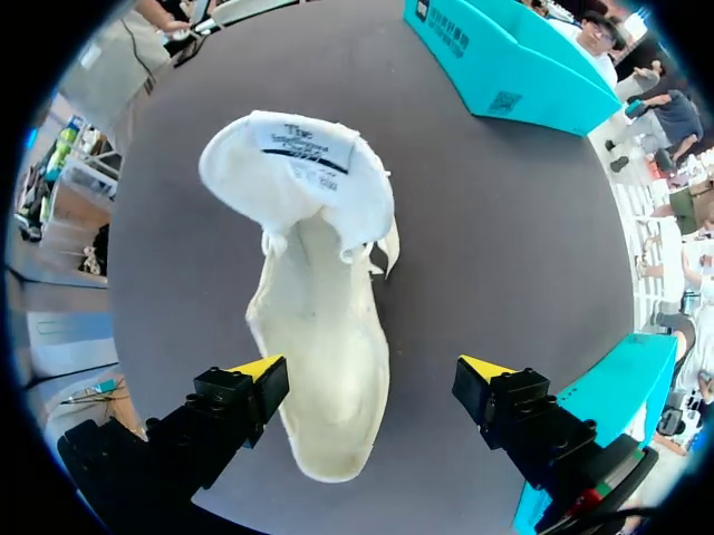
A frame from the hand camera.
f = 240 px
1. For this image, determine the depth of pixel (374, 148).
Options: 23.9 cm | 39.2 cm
23.9 cm
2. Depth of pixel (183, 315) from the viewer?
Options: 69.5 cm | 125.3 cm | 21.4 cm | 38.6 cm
21.4 cm
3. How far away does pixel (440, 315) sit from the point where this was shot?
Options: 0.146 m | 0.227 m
0.227 m
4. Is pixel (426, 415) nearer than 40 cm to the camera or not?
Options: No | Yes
Yes
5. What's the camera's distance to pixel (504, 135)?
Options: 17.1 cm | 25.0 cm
25.0 cm
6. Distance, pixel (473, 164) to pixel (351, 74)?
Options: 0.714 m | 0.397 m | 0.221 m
0.221 m
